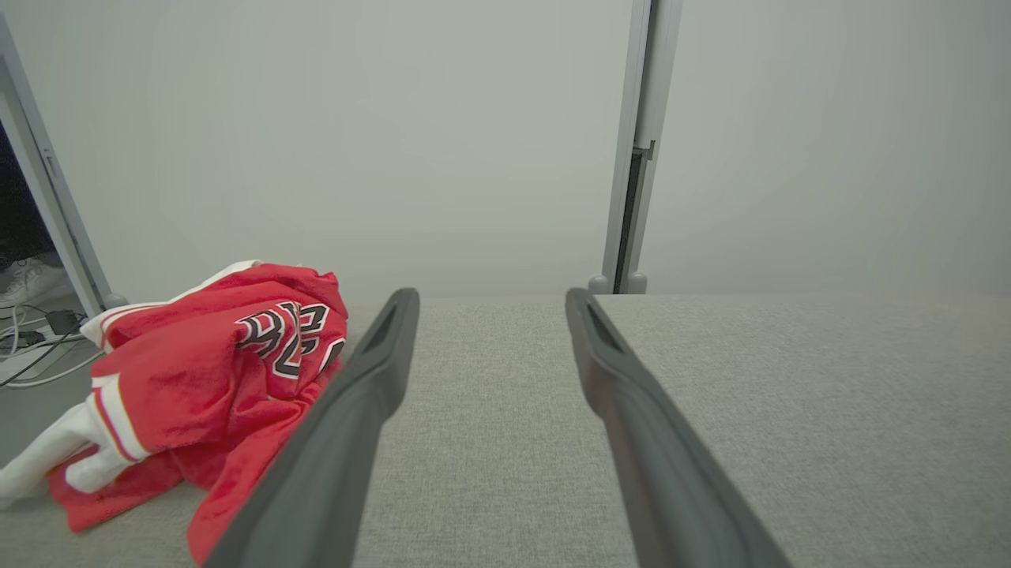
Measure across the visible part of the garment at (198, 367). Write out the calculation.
True size ≈ 18.8 cm
Edges: (114, 515), (259, 263)
Size in pixels = sqrt((259 - 114)^2 + (515 - 263)^2) = 291 px
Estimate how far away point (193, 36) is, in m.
0.566
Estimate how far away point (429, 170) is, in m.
0.675
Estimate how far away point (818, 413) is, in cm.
26.9
